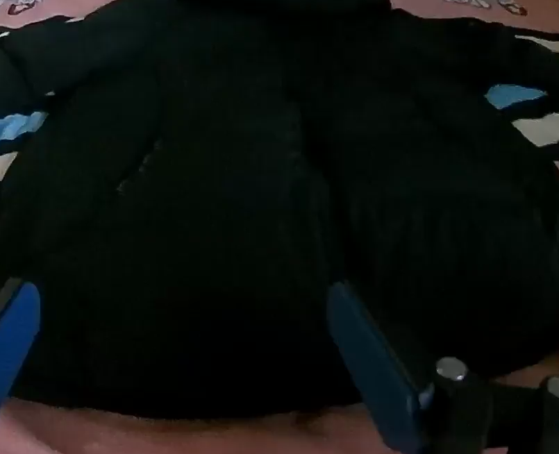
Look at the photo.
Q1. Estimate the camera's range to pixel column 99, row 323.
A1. 231 millimeters

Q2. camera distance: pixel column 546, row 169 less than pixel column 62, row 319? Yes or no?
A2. no

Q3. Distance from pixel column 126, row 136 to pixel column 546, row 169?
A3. 394 millimeters

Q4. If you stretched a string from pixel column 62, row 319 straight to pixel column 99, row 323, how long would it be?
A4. 24 millimeters

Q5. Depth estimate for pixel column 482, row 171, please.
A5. 333 millimeters

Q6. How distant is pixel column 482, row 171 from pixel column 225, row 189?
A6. 217 millimeters

